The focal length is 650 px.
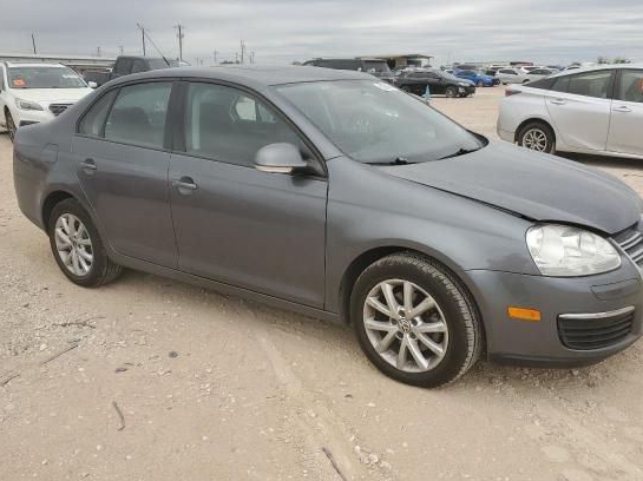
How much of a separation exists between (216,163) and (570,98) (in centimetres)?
700

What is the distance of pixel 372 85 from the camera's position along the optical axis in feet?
14.2

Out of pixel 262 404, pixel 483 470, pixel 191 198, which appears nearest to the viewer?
pixel 483 470

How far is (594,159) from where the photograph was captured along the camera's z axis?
9.76 metres

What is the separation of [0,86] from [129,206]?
10.0m

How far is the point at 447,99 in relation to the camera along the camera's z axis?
98.2 ft

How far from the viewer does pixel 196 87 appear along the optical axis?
3939mm

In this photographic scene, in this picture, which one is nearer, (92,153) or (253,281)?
(253,281)

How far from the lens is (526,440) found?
2850mm

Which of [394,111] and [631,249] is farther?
[394,111]

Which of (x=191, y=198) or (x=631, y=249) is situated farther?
(x=191, y=198)

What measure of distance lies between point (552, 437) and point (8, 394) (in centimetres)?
266

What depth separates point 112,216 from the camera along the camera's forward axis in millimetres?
4315

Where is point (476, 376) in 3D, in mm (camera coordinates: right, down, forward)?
(810, 714, 3374)

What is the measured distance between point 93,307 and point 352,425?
7.38 ft

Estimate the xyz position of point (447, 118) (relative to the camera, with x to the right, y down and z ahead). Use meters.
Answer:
(0.89, -0.86, 4.51)

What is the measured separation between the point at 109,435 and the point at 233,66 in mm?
2401

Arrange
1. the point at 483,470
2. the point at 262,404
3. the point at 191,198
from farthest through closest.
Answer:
1. the point at 191,198
2. the point at 262,404
3. the point at 483,470

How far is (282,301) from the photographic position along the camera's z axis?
3644 millimetres

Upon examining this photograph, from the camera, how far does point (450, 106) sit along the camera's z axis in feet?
79.8

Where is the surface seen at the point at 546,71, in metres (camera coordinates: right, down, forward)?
(16.66, -12.52, 47.30)

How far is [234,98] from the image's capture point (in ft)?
12.4

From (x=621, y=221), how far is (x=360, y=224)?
1.28 m
